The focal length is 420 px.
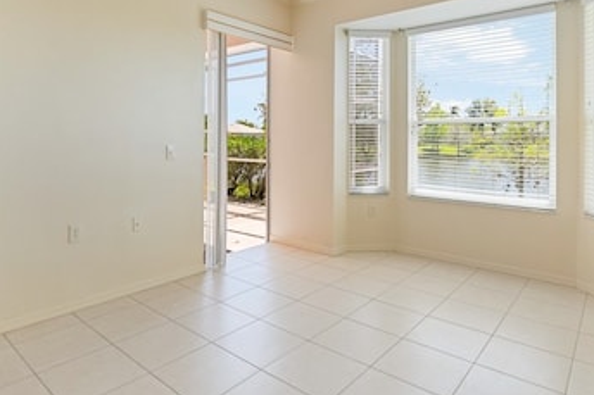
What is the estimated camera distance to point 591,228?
371 centimetres

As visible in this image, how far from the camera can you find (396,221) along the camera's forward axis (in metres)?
4.89

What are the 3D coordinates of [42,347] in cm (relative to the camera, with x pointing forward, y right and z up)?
(262, -156, -89)

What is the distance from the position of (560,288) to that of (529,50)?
7.02ft

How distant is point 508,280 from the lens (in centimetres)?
407

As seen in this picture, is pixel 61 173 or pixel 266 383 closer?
pixel 266 383

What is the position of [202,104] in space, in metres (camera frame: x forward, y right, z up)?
(3.77, -0.90, 0.90)

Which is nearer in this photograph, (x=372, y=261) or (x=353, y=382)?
(x=353, y=382)

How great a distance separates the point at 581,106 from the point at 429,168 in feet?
4.87

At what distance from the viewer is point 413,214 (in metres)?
4.74

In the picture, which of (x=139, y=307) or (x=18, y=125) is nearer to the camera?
(x=18, y=125)

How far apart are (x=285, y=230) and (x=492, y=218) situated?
2213 millimetres

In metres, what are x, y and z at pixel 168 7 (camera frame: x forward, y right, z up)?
(3.37, -1.14, 1.68)

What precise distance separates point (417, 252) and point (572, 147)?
1.82 metres

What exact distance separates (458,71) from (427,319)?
8.33 feet

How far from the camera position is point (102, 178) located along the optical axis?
3167 millimetres

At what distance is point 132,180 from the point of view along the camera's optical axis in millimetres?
3368

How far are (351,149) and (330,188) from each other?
1.76 feet

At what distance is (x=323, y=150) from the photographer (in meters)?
4.59

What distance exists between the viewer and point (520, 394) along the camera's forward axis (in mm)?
2360

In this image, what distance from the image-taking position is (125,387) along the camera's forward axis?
228 centimetres

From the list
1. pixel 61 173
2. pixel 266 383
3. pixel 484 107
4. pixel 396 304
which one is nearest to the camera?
pixel 266 383

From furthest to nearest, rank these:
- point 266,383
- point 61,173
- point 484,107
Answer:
point 484,107, point 61,173, point 266,383
